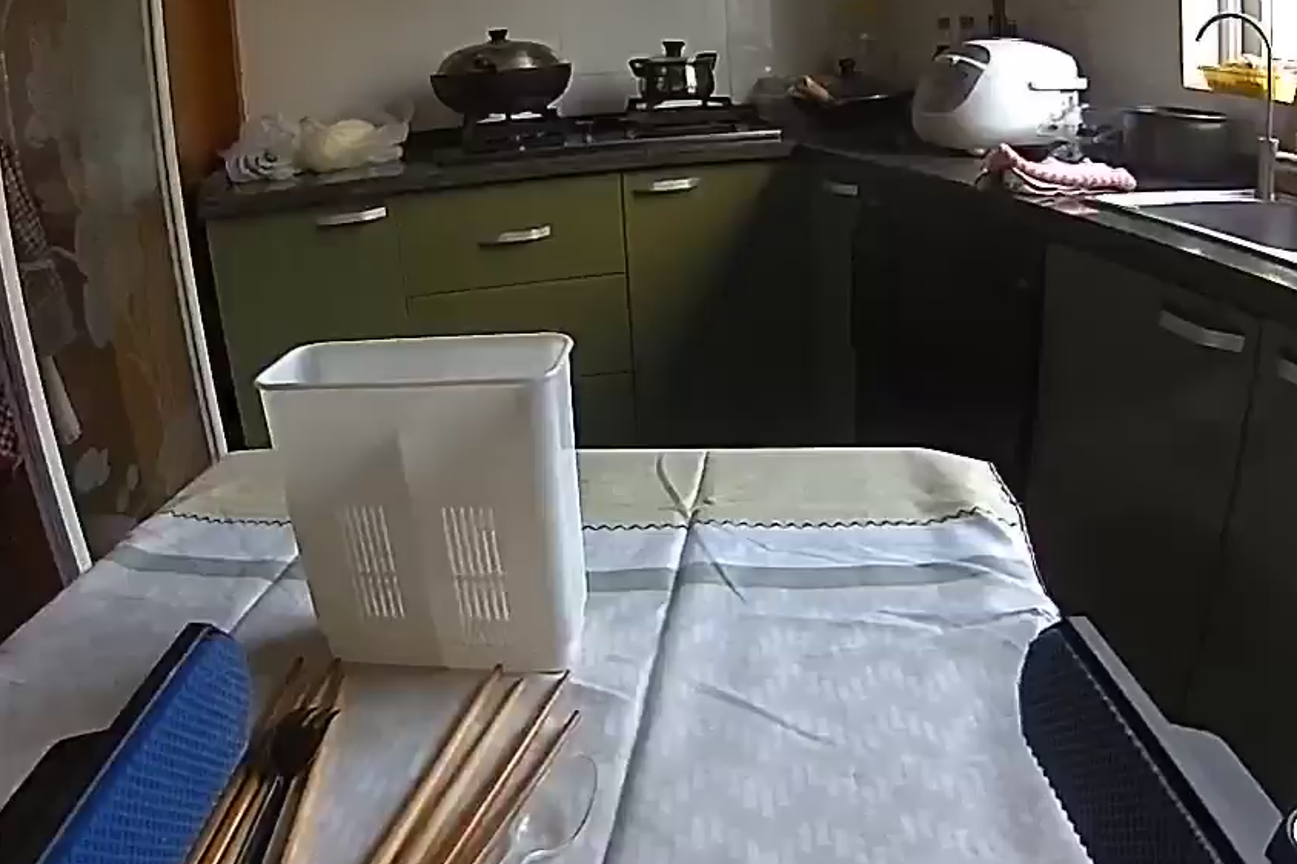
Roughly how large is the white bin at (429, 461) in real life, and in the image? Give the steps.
Physical size ~ 16.4 cm
Edge pixels: (412, 339), (432, 664)
Apparent size = sqrt((432 - 412)**2 + (664 - 339)**2) = 326 px
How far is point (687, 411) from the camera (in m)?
2.15
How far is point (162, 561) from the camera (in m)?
0.58
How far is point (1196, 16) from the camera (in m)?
1.44
